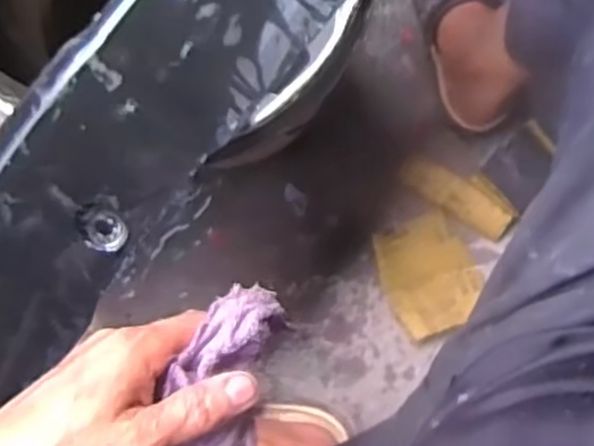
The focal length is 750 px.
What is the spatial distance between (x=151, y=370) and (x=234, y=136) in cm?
18.7

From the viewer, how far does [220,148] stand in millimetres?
491

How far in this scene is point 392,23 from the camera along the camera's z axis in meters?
0.850

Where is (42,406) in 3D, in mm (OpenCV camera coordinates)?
(-117, 84, 341)

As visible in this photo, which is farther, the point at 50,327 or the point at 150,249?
the point at 150,249

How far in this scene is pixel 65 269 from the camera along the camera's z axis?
48.7 cm

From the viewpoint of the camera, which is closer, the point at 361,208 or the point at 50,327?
the point at 50,327

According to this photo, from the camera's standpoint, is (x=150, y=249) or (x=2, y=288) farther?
(x=150, y=249)

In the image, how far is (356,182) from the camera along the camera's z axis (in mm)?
846

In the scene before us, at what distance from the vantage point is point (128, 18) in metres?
0.466

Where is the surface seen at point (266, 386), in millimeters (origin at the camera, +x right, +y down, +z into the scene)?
(-36, 190, 857)

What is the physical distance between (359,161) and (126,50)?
0.415 metres

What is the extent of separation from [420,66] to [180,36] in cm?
44.2

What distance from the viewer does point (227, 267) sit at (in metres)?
0.862

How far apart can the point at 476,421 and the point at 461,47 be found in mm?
472

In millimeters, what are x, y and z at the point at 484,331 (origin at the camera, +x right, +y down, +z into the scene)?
(135, 78, 530)

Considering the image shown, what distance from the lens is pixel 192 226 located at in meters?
0.860

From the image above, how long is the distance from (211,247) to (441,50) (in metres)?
0.334

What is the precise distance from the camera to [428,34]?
2.633 feet

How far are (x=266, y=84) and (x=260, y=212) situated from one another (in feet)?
1.241

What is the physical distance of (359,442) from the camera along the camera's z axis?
0.552m
